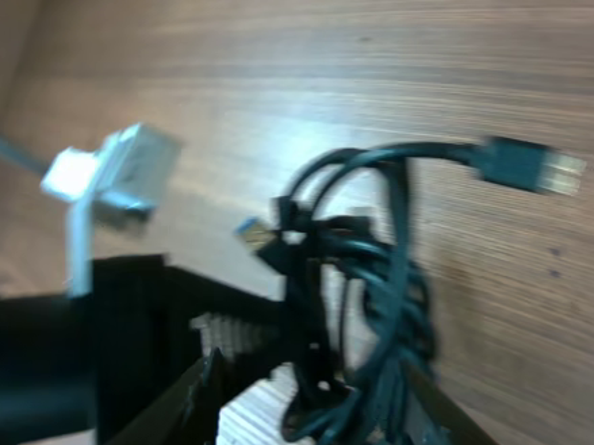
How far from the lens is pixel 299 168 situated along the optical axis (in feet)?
1.340

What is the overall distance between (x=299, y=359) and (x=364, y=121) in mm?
238

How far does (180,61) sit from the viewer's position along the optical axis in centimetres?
52.0

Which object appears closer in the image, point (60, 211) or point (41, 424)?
point (41, 424)

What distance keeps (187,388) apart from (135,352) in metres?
0.096

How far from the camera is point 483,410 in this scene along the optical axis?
0.975ft

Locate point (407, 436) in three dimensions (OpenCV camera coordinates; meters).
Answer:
(0.020, 0.039, 0.080)

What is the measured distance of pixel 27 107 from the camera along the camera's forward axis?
68.1cm

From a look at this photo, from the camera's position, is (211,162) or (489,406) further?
(211,162)

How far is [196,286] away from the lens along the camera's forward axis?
186mm

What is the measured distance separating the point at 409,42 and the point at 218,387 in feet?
1.176

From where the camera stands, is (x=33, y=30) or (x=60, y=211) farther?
(x=33, y=30)

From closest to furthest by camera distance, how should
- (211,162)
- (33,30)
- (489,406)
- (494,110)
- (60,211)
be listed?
(489,406), (494,110), (211,162), (60,211), (33,30)

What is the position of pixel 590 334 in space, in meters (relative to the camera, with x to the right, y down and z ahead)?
(0.187, 0.072, 0.274)

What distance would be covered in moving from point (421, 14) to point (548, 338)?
27.8 cm

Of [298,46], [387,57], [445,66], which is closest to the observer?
[445,66]

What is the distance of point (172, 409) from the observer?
6.9 centimetres

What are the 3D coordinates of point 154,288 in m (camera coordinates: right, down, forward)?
(-0.055, 0.026, 0.171)

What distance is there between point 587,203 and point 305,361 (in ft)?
0.722

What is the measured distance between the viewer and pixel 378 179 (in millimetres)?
366

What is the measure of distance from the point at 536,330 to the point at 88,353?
10.67 inches

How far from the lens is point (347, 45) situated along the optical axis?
0.406 m

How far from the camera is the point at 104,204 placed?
18.7cm
